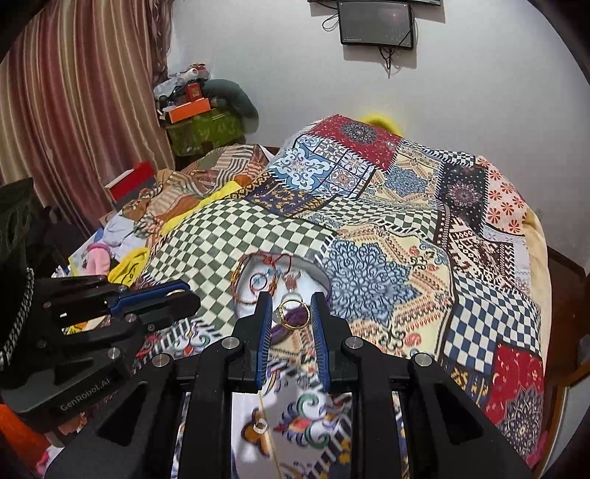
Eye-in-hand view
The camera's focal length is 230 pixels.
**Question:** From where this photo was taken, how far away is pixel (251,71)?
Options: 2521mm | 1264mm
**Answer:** 1264mm

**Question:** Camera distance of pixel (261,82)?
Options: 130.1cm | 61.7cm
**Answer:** 130.1cm

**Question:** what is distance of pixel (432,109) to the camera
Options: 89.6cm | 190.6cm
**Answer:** 89.6cm

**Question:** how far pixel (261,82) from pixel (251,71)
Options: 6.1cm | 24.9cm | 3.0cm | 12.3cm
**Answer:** 12.3cm

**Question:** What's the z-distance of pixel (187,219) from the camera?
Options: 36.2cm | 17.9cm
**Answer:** 36.2cm

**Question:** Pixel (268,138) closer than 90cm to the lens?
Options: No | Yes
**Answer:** No

